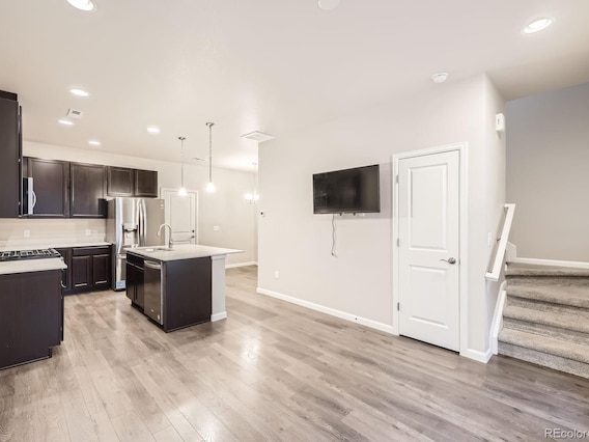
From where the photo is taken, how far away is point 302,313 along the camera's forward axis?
4.30m

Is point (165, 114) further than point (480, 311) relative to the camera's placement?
Yes

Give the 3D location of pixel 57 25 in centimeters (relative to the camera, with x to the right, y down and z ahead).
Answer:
(-176, -145, 209)

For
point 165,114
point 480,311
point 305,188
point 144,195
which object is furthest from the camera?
point 144,195

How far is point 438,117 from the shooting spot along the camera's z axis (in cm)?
325

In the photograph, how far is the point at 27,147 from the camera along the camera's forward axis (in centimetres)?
509

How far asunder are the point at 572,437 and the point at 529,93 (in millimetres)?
3386

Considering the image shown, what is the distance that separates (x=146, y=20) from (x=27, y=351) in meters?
3.14

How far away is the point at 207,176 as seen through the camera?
778 centimetres

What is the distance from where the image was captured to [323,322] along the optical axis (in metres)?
3.98

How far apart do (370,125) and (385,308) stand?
231 cm

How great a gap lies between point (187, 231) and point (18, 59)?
5.11m

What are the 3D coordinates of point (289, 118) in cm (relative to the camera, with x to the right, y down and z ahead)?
(-8, -145, 417)

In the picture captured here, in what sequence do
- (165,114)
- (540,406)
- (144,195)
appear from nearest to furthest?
(540,406), (165,114), (144,195)

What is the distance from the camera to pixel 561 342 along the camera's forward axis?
294cm

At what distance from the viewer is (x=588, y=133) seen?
4051mm

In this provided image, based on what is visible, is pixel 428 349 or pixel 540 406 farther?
pixel 428 349

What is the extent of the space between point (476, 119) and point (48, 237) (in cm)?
696

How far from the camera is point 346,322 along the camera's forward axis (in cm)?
399

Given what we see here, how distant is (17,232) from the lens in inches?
197

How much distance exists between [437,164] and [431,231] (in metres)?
0.73

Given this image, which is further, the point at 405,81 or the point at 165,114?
the point at 165,114

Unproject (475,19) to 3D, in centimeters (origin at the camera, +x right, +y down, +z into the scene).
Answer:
(127, -143, 215)
